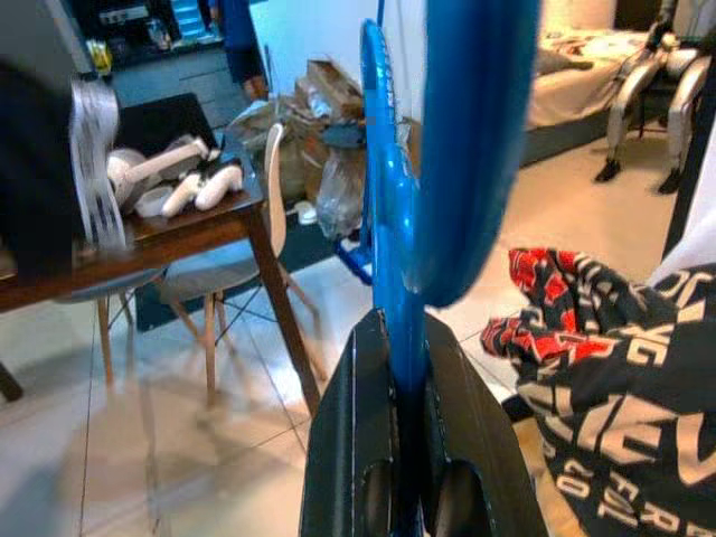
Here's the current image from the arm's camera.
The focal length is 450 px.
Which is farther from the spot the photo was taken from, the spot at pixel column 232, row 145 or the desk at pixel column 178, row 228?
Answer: The spot at pixel column 232, row 145 is the more distant one.
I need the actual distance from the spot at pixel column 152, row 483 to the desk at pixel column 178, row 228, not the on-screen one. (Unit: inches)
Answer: That's roughly 28.9 in.
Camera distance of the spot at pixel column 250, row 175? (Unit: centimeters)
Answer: Its depth is about 93.6 cm.
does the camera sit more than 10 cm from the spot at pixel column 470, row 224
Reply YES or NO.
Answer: NO.
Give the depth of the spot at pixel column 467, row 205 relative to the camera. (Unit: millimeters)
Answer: That's 58 mm.
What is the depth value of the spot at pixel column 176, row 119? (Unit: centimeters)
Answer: 98.4 cm.
